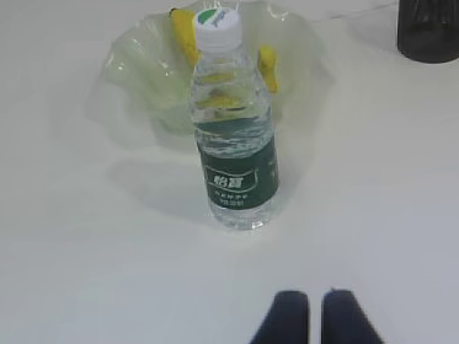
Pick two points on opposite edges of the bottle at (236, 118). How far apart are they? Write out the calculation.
True size ~ 5.5 cm
Endpoints: (194, 123), (271, 114)
Size in the image = sqrt((271 - 194)**2 + (123 - 114)**2) = 78 px
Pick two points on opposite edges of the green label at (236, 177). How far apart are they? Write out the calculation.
True size ~ 5.5 cm
Endpoints: (206, 183), (277, 171)
Size in the image = sqrt((277 - 206)**2 + (183 - 171)**2) = 72 px
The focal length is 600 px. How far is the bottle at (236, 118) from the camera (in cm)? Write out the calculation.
Distance from the camera = focal length * true size / size in the image = 600 * 5.5 / 78 = 42.3 cm
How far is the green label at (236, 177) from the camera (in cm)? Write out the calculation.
Distance from the camera = focal length * true size / size in the image = 600 * 5.5 / 72 = 45.8 cm
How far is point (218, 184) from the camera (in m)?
0.459
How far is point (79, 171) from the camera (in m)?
0.558
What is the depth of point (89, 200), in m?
0.528
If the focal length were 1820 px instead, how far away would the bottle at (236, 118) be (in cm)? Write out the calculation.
Distance from the camera = focal length * true size / size in the image = 1820 * 5.5 / 78 = 128.3 cm
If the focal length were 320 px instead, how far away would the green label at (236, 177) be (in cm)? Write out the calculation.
Distance from the camera = focal length * true size / size in the image = 320 * 5.5 / 72 = 24.4 cm
